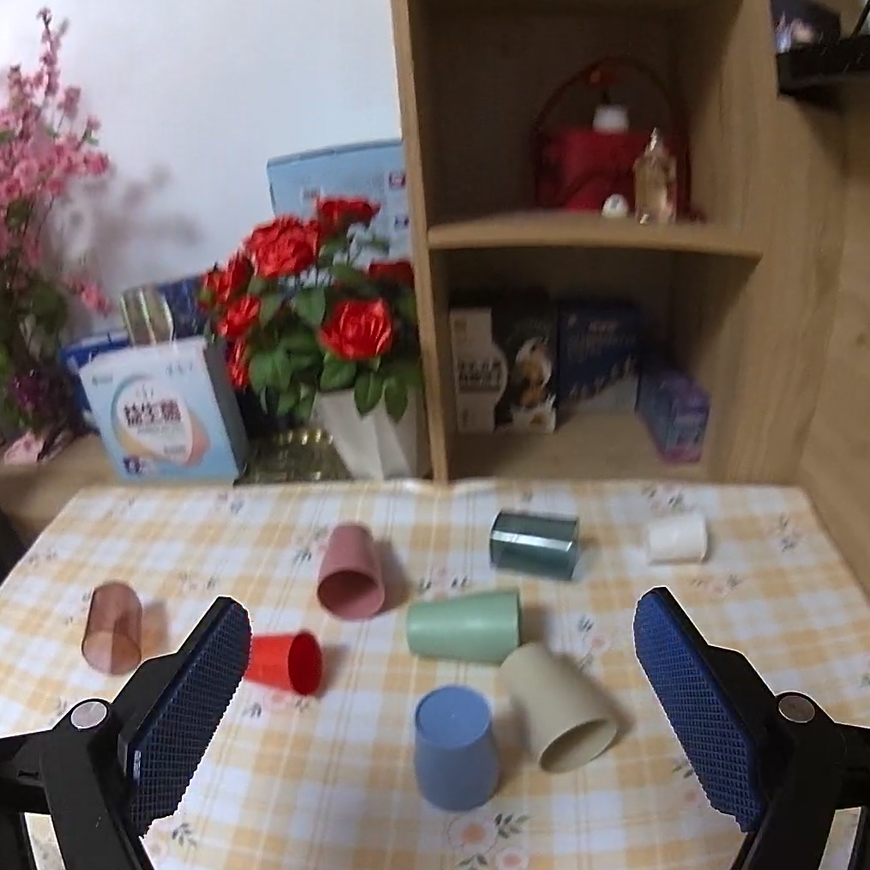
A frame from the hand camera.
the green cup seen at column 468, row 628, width The estimated width of the green cup seen at column 468, row 628 is 0.063 meters.
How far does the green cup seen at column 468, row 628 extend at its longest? Measured end to end, the green cup seen at column 468, row 628 is approximately 0.106 meters.
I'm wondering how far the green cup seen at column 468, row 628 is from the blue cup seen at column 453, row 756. distance from the blue cup seen at column 453, row 756 to the green cup seen at column 468, row 628 is roughly 0.155 meters
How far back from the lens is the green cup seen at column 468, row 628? The depth of the green cup seen at column 468, row 628 is 0.469 meters.
